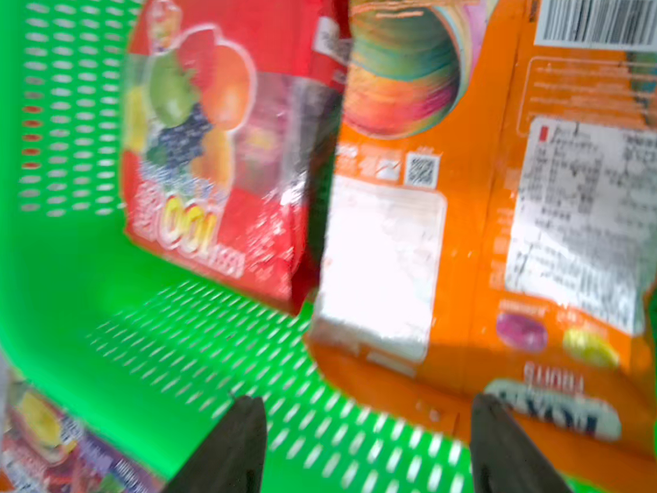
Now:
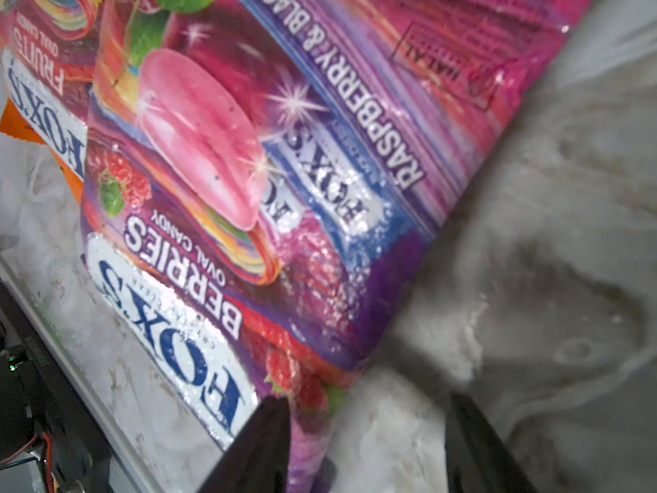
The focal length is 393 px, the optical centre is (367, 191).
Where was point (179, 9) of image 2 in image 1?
[108, 492]
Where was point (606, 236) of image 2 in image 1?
out of view
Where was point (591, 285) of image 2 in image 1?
out of view
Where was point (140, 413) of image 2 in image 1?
out of view
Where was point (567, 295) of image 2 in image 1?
out of view
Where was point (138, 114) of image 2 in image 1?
out of view
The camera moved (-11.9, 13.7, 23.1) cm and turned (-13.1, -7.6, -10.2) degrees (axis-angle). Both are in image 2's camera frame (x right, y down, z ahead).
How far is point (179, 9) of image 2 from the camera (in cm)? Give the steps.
Same point in image 1: (108, 492)
Lens distortion: small, but non-square pixels can throw off triangulation
Estimated depth ~ 9.7 cm
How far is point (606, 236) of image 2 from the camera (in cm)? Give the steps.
Same point in image 1: out of view, so can't triangulate
Estimated depth ~ 7.8 cm
